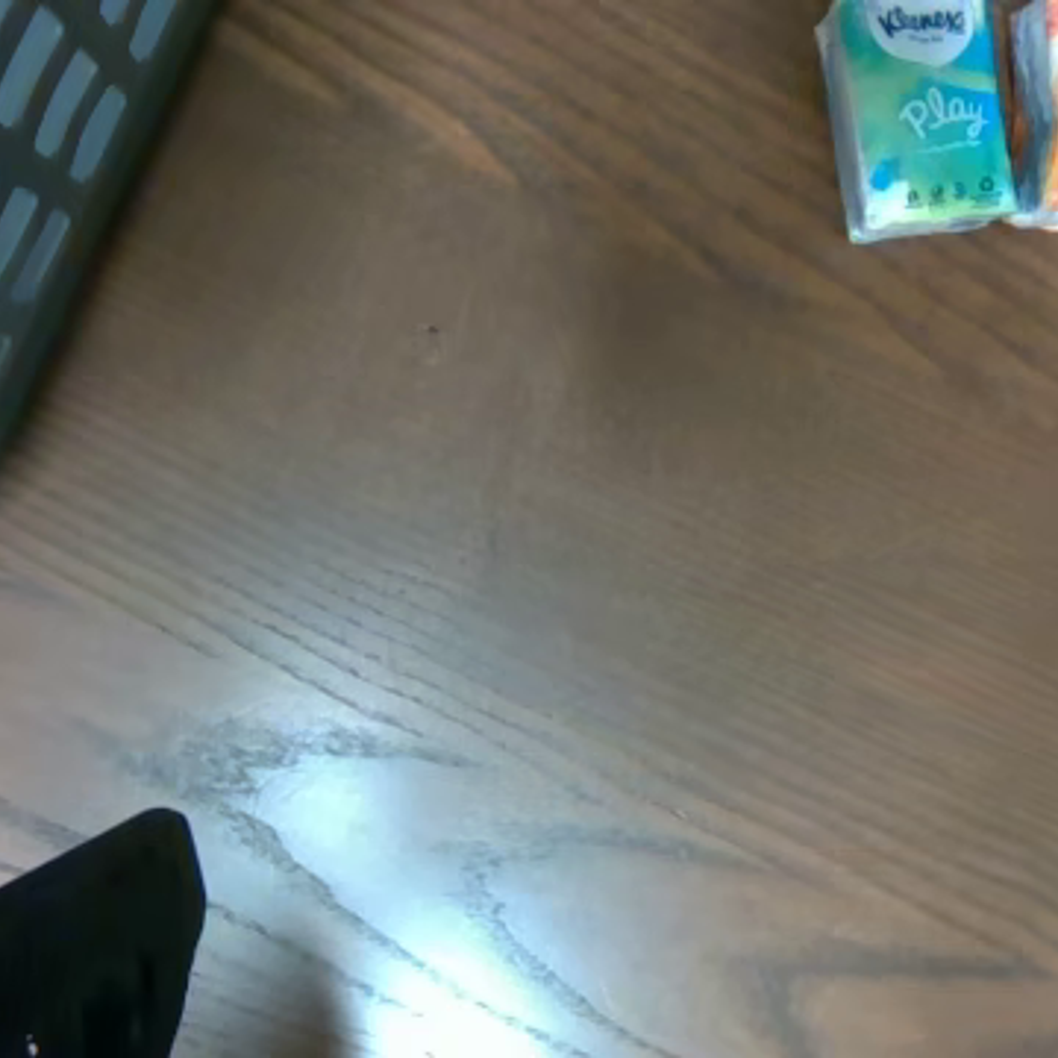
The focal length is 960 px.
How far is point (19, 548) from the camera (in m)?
0.30
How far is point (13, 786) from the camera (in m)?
0.30
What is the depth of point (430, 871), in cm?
32.1
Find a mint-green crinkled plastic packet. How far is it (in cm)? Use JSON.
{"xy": [918, 119], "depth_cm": 29.9}
